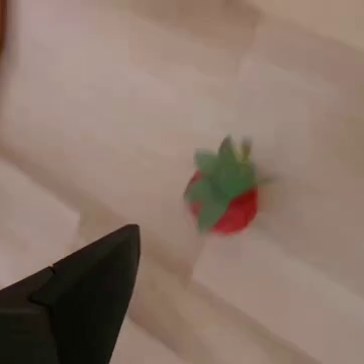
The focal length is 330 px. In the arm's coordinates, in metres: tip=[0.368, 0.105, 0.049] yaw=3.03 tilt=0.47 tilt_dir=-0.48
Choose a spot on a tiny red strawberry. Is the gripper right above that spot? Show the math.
Tiny red strawberry: pixel (224, 192)
Spot straight below the gripper: (291, 206)
Offset right in the picture ≈ -0.023 m
Offset up in the picture ≈ 0.009 m
Picture right, in the arm's axes = (cos(yaw), sin(yaw)) = (cos(3.03), sin(3.03)) = (-0.994, 0.111)
Picture up, in the arm's axes = (-sin(yaw), cos(yaw)) = (-0.111, -0.994)
Move = offset right × picture right + offset up × picture up = -0.023 × (-0.994, 0.111) + 0.009 × (-0.111, -0.994) = (0.022, -0.011) m
New position = tip + move = (0.368, 0.105) + (0.022, -0.011) = (0.390, 0.094) m
Length of the move = √(0.022² + (-0.011)²) = 0.025 m
Lined up (within 0.02 m)? 0.025 ≥ 0.02, so no
